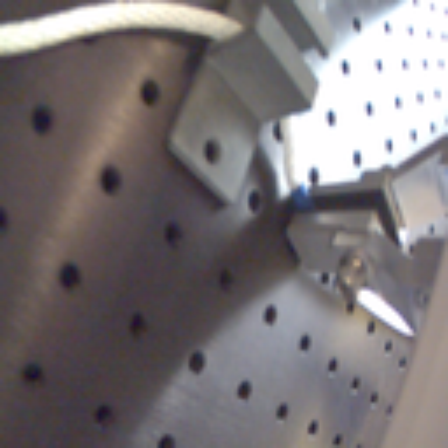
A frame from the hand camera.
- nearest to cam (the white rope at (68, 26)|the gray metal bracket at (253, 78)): the white rope
